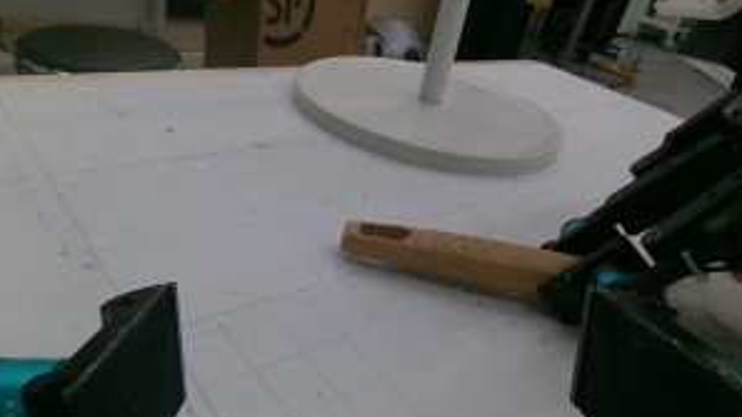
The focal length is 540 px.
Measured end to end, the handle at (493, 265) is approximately 4 inches.
